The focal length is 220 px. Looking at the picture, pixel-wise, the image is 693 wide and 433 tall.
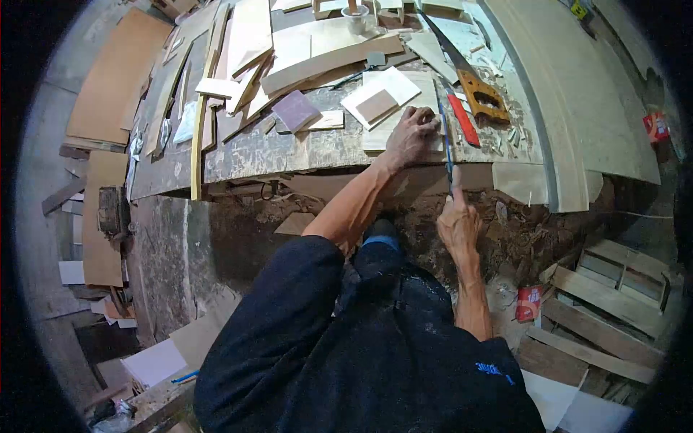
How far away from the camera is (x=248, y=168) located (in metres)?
0.516

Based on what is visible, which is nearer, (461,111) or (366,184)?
(366,184)

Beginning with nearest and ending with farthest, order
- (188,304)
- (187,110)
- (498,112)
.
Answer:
1. (498,112)
2. (187,110)
3. (188,304)

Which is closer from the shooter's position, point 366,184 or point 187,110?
point 366,184

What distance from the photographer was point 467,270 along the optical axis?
333 mm

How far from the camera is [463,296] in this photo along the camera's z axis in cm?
33.2

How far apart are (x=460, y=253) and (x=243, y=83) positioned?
649mm

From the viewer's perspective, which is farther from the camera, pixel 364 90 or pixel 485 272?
pixel 485 272

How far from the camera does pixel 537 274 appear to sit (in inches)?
45.58

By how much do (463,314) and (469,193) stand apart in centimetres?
103.9

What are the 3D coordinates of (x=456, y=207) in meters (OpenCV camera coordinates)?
(0.180, -0.013, 0.361)

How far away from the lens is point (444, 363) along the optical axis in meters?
0.259

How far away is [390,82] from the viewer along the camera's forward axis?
0.448m

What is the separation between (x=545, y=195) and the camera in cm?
41.9

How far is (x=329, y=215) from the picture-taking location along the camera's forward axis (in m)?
0.314

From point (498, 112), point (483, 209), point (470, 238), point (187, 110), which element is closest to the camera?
point (470, 238)

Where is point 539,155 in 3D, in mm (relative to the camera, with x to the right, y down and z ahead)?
(486, -156, 415)

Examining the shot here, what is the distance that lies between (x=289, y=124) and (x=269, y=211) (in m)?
1.088

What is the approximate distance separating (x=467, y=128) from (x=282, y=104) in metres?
0.450

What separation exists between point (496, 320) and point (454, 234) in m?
1.395

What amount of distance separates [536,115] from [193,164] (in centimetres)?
100.3

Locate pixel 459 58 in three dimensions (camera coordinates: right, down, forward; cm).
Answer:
(29.0, -43.0, 44.4)

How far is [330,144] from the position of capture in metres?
0.486
